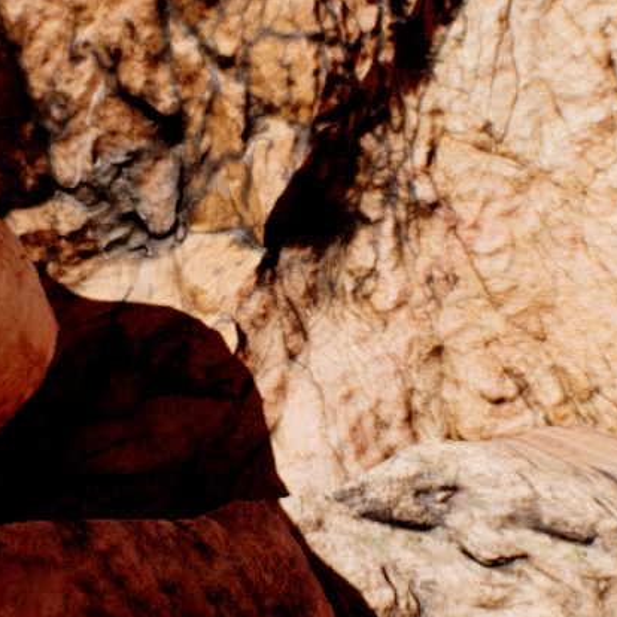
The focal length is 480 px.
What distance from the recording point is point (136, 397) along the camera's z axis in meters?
11.6

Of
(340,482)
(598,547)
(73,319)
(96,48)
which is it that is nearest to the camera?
(598,547)

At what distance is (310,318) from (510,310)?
5812 mm

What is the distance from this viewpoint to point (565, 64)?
1632 cm

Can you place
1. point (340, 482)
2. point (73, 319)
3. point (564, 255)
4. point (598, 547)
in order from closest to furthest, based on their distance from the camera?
point (598, 547) < point (340, 482) < point (73, 319) < point (564, 255)

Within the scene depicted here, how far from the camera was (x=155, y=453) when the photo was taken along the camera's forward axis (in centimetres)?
1024

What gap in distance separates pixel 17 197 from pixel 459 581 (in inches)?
589

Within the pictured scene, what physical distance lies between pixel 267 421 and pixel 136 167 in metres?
9.08

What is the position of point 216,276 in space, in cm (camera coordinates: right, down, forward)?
(-265, -91, 1326)

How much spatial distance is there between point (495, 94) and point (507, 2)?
9.60 ft

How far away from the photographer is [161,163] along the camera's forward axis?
47.8ft

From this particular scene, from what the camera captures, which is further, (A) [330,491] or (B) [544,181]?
(B) [544,181]

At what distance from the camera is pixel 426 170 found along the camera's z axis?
15.1 meters

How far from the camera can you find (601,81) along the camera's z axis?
16.5 metres

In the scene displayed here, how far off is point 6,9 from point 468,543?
18708 millimetres

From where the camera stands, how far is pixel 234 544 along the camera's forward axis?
7271 mm

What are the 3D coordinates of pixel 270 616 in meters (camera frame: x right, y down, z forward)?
(-0.56, 4.24, 6.56)

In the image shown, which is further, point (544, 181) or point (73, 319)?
point (544, 181)

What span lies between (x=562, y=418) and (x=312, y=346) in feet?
24.2

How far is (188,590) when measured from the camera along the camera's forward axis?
6.43 meters

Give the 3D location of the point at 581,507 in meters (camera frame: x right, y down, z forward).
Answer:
(5.08, 3.76, 9.71)

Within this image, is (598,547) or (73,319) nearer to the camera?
(598,547)

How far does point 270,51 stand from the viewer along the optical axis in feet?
42.2
